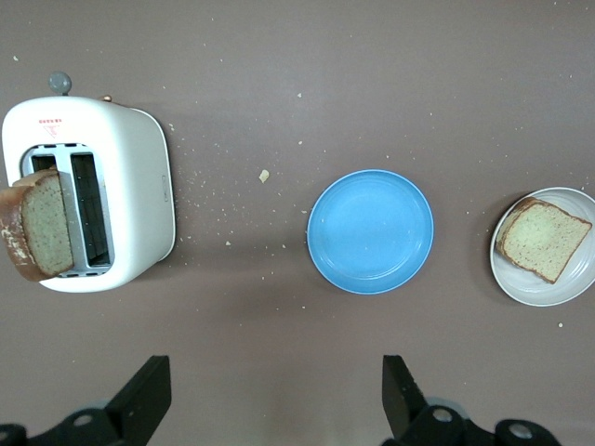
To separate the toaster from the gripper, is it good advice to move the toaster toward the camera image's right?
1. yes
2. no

2

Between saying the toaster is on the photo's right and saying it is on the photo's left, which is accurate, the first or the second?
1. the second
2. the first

1

